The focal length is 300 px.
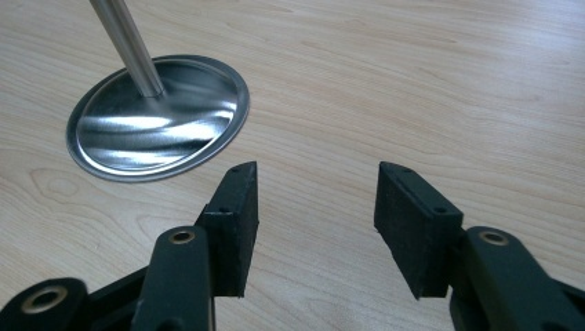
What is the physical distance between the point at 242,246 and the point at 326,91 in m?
0.204

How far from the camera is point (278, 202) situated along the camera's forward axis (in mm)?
195

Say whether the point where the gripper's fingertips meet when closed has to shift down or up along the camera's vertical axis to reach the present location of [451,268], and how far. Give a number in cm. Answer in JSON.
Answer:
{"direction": "down", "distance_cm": 1.8}

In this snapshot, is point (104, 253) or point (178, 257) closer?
point (178, 257)

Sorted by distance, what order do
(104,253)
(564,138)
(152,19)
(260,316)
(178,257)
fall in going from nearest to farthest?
(178,257)
(260,316)
(104,253)
(564,138)
(152,19)

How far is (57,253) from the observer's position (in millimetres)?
178

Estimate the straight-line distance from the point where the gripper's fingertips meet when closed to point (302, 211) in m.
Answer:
0.081

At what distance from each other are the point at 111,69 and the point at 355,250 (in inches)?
10.86

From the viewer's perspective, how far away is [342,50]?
0.292 m

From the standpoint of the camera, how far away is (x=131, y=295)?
0.064 m

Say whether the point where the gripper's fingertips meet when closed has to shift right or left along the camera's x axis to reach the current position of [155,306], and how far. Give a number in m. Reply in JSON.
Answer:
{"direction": "left", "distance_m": 0.031}

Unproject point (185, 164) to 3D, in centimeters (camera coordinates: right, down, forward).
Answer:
(-7.5, 0.0, 21.1)

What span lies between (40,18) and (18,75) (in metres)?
0.111

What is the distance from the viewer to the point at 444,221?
7.0 centimetres

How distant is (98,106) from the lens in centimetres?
24.2

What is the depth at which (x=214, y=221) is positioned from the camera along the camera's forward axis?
0.238 feet

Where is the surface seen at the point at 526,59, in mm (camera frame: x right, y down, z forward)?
(217, -98, 276)

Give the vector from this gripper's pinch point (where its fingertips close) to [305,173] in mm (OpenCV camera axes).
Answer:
(1, -1, 95)

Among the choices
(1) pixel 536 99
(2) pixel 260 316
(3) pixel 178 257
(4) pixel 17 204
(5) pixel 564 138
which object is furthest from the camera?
(1) pixel 536 99

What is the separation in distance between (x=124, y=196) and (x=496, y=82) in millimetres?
310

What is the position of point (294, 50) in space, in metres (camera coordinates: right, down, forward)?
(0.003, -0.113, 0.294)

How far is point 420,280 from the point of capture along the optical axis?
0.076 m

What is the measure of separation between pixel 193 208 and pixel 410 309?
13.9 cm

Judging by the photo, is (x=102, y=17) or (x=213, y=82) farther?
(x=213, y=82)

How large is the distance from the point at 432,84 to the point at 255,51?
0.167 metres

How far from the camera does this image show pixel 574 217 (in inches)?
7.20

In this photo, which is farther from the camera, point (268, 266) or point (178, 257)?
point (268, 266)
